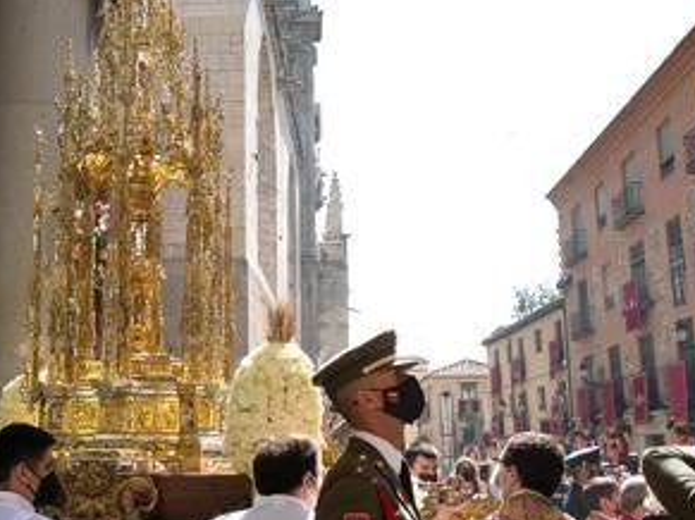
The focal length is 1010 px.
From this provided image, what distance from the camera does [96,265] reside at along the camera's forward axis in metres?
6.10

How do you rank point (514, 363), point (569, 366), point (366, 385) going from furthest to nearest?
point (514, 363) > point (569, 366) > point (366, 385)

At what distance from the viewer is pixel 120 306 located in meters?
5.77

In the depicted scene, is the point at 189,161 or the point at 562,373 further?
the point at 562,373

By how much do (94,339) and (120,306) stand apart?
0.27 m

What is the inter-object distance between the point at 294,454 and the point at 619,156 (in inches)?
1254

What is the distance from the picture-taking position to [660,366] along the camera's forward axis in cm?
2977

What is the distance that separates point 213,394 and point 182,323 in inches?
18.5

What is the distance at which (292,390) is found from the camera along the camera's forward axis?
4.90m

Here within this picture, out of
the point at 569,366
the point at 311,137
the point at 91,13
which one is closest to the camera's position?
the point at 91,13

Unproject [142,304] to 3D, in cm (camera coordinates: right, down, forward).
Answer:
(-119, 25, 587)

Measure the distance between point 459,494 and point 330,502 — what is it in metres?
2.79

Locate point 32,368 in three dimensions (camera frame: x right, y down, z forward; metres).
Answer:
(-1.81, 0.62, 5.83)

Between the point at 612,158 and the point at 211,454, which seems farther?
the point at 612,158

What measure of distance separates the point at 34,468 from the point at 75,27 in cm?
494

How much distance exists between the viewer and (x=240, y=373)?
4984 millimetres

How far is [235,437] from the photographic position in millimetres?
4906

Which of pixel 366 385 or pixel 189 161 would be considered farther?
pixel 189 161

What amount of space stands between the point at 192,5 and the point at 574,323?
26649 mm

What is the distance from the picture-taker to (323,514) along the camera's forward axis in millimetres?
3230

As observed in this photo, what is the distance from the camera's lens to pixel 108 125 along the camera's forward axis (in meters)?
6.03

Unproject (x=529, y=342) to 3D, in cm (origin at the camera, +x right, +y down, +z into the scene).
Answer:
(860, 389, 4785)

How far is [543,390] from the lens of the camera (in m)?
45.3
